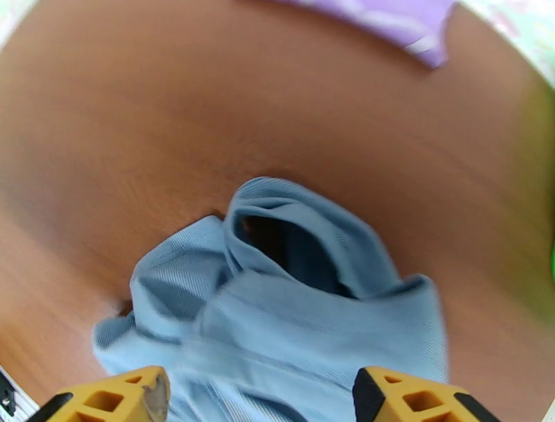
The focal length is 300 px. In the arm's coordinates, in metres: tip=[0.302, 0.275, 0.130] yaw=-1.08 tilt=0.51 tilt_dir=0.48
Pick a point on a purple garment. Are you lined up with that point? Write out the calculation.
Purple garment: at (413, 23)
Spot straight below the gripper: (275, 328)
Gap right in the image: about 0.124 m
Gap up in the image: about 0.233 m
Image right, in the arm's axes = (cos(yaw), sin(yaw)) = (cos(-1.08), sin(-1.08)) = (0.471, -0.882)
Image up, in the arm's axes = (-sin(yaw), cos(yaw)) = (0.882, 0.471)
Move = gap right * image right + gap up * image up = 0.124 * (0.471, -0.882) + 0.233 * (0.882, 0.471) = (0.264, 0.000) m
Target = tip + move = (0.302, 0.275) + (0.264, 0.000) = (0.566, 0.275) m
Distance to move = sqrt(0.264^2 + 0.000^2) = 0.264 m
Lined up (within 0.02 m)? 0.264 >= 0.02, so no
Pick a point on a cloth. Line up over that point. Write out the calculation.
Cloth: at (257, 339)
Spot straight below the gripper: (275, 328)
Gap right in the image: about -0.010 m
Gap up in the image: about -0.006 m
Image right, in the arm's axes = (cos(yaw), sin(yaw)) = (cos(-1.08), sin(-1.08)) = (0.471, -0.882)
Image up, in the arm's axes = (-sin(yaw), cos(yaw)) = (0.882, 0.471)
Move = gap right * image right + gap up * image up = -0.010 * (0.471, -0.882) + (-0.006) * (0.882, 0.471) = (-0.010, 0.006) m
Target = tip + move = (0.302, 0.275) + (-0.010, 0.006) = (0.292, 0.281) m
Distance to move = sqrt((-0.010)^2 + 0.006^2) = 0.012 m
Already lined up (within 0.02 m)? 0.012 < 0.02, so yes
